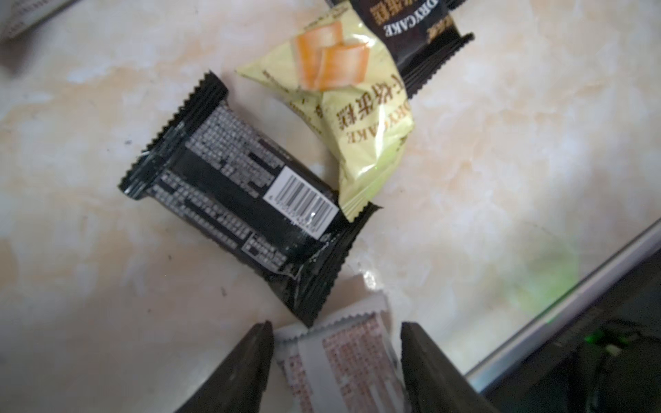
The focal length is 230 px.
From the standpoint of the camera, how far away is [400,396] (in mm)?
85

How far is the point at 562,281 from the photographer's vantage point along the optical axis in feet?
0.42

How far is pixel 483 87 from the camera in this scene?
0.13 m

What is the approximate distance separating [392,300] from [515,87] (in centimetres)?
13.1

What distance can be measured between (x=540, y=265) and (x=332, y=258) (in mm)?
119

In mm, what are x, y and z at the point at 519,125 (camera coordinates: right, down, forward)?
(104, -41, 131)

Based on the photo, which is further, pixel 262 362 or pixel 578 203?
pixel 578 203

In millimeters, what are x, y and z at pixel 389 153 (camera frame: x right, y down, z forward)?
(21, -18, 90)

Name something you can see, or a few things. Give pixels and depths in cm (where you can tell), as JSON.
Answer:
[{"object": "white cookie", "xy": [340, 365]}, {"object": "black cookie", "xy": [243, 200], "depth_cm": 8.9}]

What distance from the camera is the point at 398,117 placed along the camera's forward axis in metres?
0.09

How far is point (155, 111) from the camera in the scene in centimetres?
9.8

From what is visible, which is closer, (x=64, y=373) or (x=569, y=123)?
(x=64, y=373)

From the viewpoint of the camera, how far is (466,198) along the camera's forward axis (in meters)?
0.12

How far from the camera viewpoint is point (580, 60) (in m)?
0.14

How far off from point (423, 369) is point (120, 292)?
11.5cm

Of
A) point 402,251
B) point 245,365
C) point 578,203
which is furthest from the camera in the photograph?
point 578,203

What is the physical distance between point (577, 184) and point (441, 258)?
9.7cm

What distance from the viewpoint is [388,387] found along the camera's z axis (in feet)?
0.28
